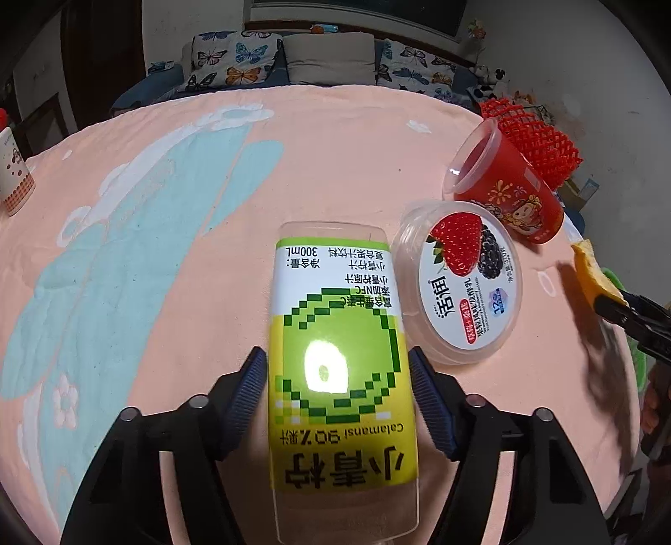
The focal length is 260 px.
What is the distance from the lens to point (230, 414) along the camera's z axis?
71 mm

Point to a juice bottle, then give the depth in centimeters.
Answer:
(342, 361), 8.6 centimeters

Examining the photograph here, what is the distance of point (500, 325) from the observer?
0.125 m

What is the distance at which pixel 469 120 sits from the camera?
367 millimetres

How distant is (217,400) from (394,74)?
1968 mm

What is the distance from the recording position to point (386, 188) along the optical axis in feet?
0.682

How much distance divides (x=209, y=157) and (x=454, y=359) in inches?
10.15

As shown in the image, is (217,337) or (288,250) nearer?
(288,250)

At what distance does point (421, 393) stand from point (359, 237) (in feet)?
0.231

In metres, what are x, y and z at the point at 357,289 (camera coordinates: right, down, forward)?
(0.009, 0.002, 0.100)

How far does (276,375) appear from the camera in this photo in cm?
8.2

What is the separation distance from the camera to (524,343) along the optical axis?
150mm

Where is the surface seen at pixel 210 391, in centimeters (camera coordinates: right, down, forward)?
(-4.4, 3.8, 7.9)

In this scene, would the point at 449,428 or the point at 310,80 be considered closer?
the point at 449,428

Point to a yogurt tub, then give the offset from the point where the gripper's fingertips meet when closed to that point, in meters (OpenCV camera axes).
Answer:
(464, 289), offset (0.066, -0.033, -0.011)

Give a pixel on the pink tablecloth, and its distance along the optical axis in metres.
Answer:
(168, 252), 0.151 metres

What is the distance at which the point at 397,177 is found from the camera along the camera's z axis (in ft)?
0.720

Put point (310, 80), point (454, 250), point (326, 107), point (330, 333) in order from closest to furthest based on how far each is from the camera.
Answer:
point (330, 333), point (454, 250), point (326, 107), point (310, 80)

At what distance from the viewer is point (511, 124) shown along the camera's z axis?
169mm

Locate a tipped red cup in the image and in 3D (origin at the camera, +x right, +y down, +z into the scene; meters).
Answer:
[503,189], at (0.140, -0.080, 0.169)

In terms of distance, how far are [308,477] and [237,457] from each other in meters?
0.055
